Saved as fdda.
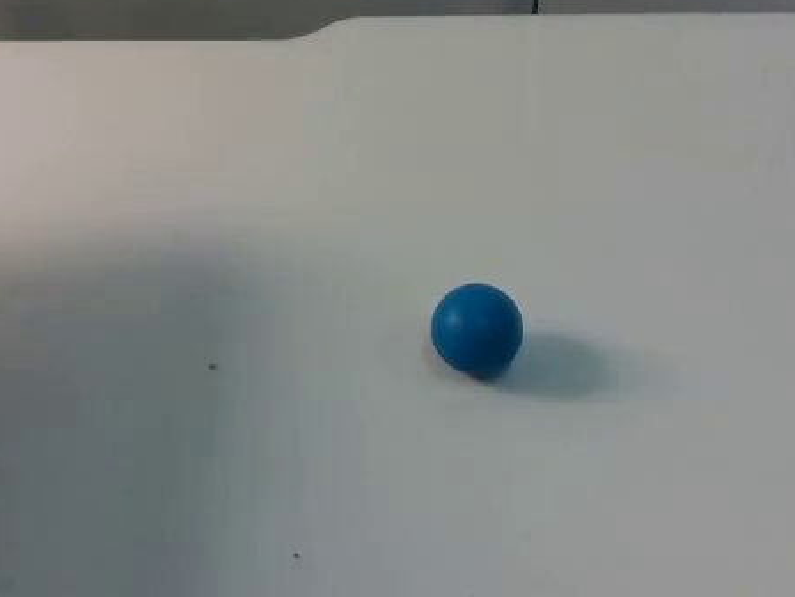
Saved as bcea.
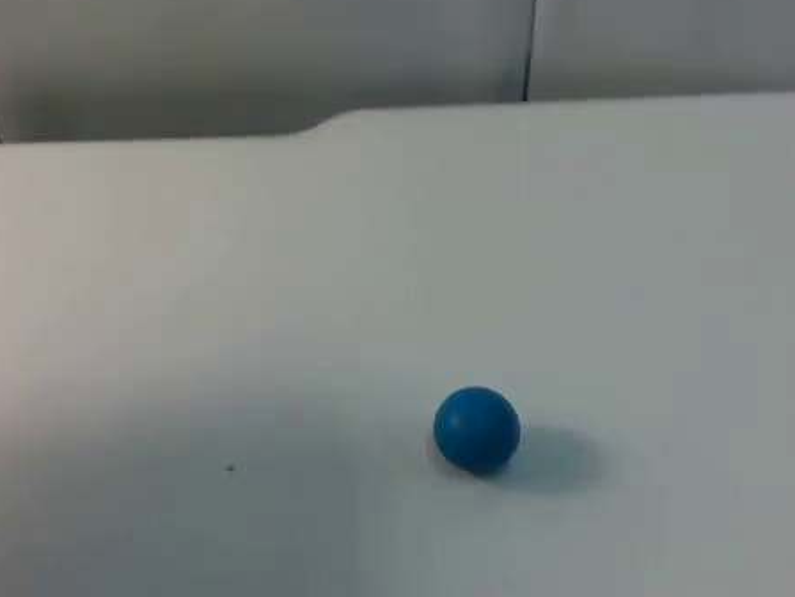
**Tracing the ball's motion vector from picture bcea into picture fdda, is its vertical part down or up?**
up

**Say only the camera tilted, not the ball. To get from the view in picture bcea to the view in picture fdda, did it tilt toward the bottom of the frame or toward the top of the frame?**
toward the bottom of the frame

